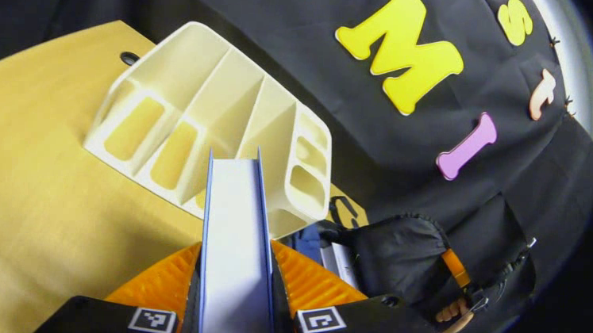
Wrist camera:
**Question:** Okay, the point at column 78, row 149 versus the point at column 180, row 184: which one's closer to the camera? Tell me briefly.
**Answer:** The point at column 78, row 149 is closest.

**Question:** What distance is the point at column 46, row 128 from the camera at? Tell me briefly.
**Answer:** Depth: 18.5 centimetres.

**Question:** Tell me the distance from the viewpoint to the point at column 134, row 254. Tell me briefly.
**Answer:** It's 22.7 centimetres away.

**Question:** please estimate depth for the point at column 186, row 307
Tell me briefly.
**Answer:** Close to 7.6 centimetres.

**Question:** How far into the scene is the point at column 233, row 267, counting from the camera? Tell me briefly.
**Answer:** It's about 11.8 centimetres away.

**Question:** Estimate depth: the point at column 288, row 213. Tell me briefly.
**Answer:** 36.9 centimetres or so.

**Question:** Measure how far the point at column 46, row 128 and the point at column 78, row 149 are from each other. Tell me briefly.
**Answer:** Estimated: 5.4 centimetres.

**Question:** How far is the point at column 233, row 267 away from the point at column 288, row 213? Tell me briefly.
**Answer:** My estimate is 25.3 centimetres.

